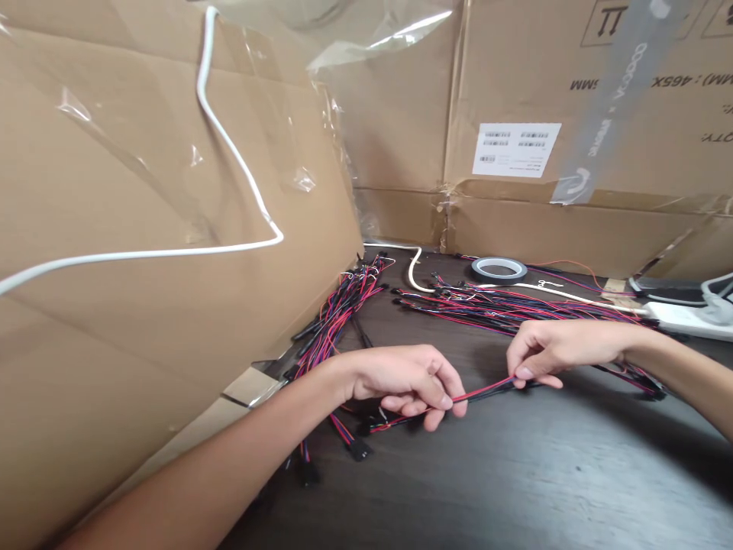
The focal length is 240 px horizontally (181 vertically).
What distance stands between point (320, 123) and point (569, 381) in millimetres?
509

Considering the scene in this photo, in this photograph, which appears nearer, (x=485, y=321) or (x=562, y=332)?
(x=562, y=332)

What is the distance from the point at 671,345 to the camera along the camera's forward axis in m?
0.145

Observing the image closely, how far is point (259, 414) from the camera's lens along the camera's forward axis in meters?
0.209

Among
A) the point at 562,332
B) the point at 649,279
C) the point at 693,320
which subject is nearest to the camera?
the point at 562,332

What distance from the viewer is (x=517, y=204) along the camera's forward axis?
1.116 feet

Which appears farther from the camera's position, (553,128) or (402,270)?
(402,270)

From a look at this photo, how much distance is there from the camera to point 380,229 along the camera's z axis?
0.539 meters

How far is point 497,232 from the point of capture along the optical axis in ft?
1.315

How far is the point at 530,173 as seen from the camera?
11.80 inches

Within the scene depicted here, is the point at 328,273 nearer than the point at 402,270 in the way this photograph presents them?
Yes

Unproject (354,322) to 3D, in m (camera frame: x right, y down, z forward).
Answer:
(-0.015, 0.095, 0.377)

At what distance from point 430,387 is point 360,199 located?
437 millimetres

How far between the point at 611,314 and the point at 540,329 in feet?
0.630

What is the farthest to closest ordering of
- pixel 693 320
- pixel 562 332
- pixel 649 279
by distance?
pixel 649 279
pixel 693 320
pixel 562 332

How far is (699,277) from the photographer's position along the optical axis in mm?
298

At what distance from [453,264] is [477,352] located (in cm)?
25.1

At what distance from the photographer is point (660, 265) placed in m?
0.299

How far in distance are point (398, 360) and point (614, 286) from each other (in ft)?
1.447

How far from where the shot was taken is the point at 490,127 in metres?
0.291

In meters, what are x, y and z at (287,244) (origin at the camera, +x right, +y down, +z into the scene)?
(-0.087, -0.047, 0.307)

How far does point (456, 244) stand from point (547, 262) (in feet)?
0.612

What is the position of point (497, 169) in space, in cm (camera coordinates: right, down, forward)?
(19.0, -20.8, 31.8)
